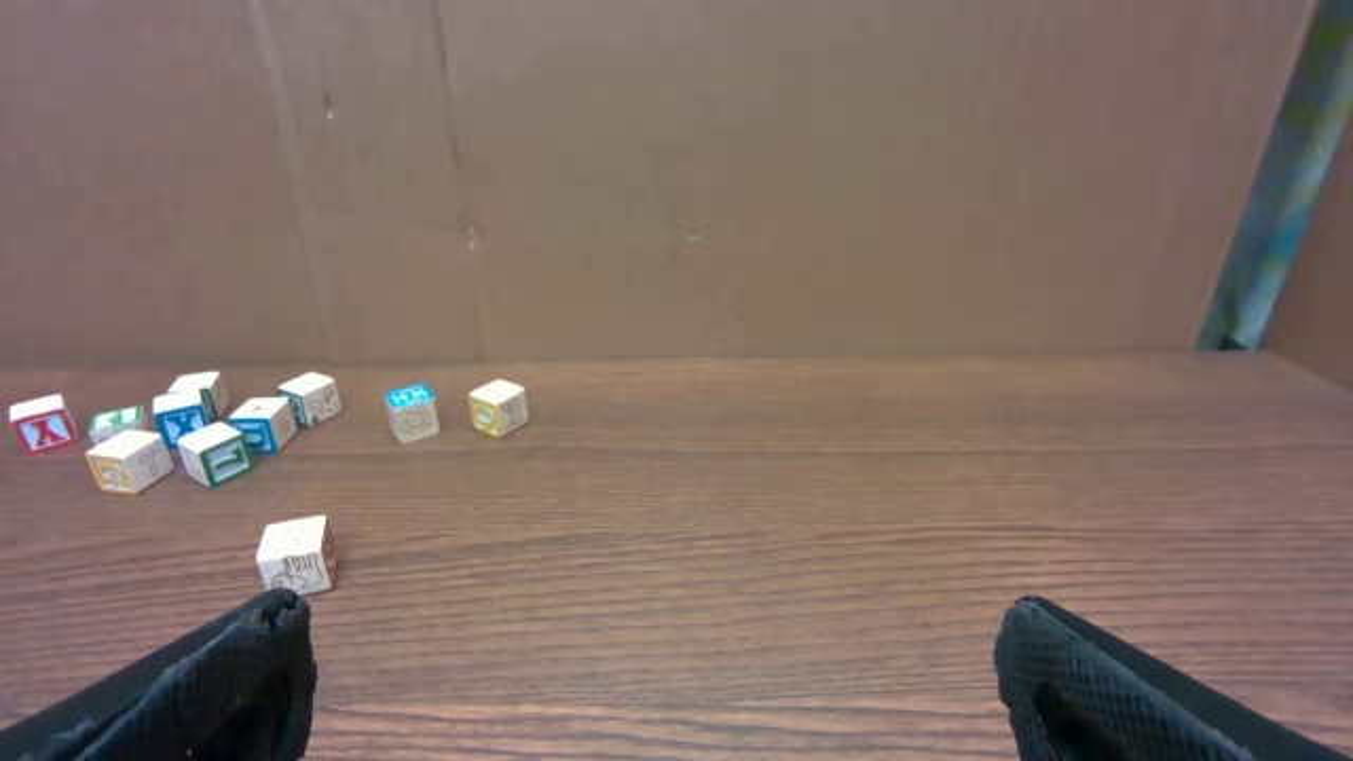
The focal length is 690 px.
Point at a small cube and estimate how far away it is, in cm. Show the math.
Pixel: (214, 451)
Edges: (203, 427), (225, 480)
Size in pixels = √((225 − 203)² + (480 − 427)²) = 57 px
Actual size ≈ 3.8 cm
Distance from the camera = focal length × actual size / size in pixels = 690 × 3.8 / 57 = 46.0 cm
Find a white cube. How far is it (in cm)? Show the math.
Pixel: (265, 421)
Edges: (245, 401), (287, 443)
Size in pixels = √((287 − 245)² + (443 − 401)²) = 59 px
Actual size ≈ 4.1 cm
Distance from the camera = focal length × actual size / size in pixels = 690 × 4.1 / 59 = 47.9 cm
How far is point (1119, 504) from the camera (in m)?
0.421
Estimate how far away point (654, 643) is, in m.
0.328
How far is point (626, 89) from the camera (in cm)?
54.4
